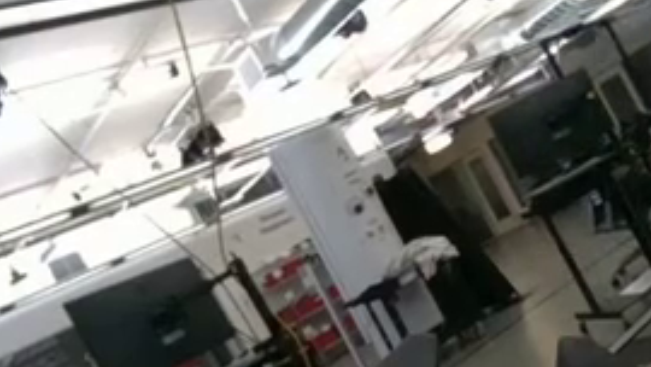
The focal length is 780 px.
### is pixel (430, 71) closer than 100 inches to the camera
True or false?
False.

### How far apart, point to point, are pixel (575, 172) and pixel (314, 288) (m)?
1.942 meters.

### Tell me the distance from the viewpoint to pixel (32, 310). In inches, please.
191.0 inches.

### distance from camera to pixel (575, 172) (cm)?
370.4 centimeters.

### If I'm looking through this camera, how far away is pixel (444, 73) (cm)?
506.5 centimeters.

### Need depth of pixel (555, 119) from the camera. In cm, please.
374.7 centimeters.

